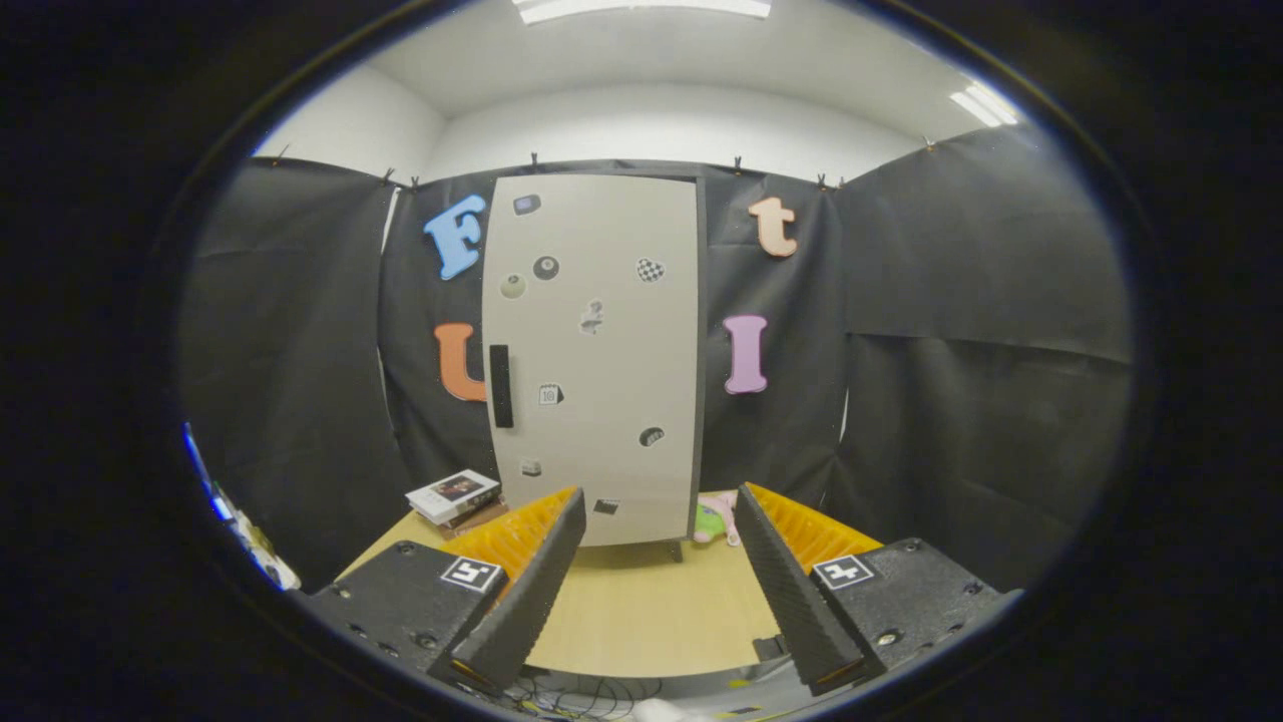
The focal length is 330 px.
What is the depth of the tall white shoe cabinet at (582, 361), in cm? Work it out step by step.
Actual size ≈ 38.9 cm
Edges: (483, 361), (700, 361)
Apparent size = 700 - 483 = 217 px
Depth = focal length × actual size / apparent size = 330 × 38.9 / 217 = 59.2 cm
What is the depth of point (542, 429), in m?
0.569
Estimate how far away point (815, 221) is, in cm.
113.3
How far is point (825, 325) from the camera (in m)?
1.197
